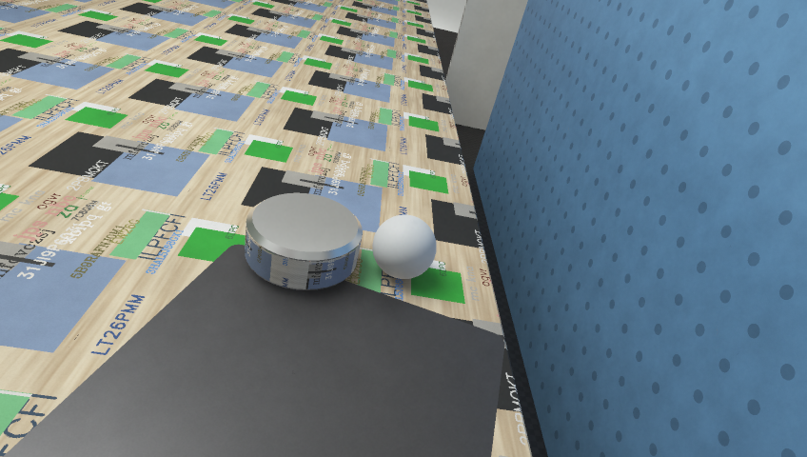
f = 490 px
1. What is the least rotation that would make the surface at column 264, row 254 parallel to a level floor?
~89 degrees
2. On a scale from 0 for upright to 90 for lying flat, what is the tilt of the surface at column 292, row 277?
~0 degrees
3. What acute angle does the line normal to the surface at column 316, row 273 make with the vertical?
~90 degrees
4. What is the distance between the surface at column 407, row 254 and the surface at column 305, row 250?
~7 cm
